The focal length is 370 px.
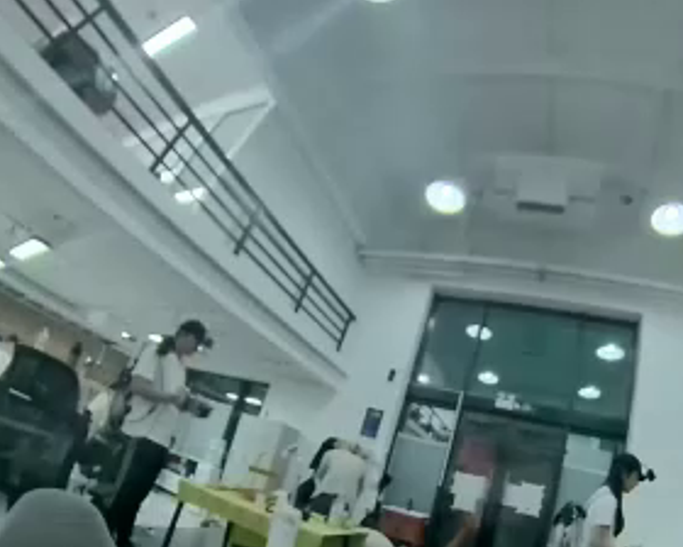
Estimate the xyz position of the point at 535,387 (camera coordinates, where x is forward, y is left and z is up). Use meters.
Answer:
(4.844, -2.871, -1.584)

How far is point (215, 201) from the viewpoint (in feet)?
13.77

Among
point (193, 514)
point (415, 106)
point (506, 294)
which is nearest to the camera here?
point (193, 514)

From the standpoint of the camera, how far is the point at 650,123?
323.2 cm

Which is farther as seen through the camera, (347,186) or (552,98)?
(347,186)

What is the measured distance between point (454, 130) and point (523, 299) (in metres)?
2.84

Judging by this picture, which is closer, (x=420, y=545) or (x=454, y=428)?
(x=420, y=545)

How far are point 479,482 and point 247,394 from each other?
4.00 metres

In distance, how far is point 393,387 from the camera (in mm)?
5534

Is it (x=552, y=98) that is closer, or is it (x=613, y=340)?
(x=552, y=98)

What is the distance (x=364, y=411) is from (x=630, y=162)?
196.41 inches

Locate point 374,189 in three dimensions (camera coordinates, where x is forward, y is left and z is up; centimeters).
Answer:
(581.6, -45.8, 125.8)

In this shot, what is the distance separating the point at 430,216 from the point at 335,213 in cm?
152.3

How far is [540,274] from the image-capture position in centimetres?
544.5

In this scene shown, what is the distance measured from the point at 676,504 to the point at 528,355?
125.21 inches

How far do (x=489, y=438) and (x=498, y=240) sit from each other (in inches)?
120.59

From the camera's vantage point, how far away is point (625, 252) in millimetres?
4516

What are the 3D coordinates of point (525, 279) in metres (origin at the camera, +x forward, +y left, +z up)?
(5.656, -2.932, 0.037)

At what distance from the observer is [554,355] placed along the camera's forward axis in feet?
16.44

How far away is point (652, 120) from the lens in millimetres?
3202

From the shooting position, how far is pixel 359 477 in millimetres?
2876

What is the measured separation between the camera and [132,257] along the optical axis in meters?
3.70

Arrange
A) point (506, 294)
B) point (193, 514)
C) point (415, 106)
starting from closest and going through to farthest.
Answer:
point (193, 514)
point (415, 106)
point (506, 294)
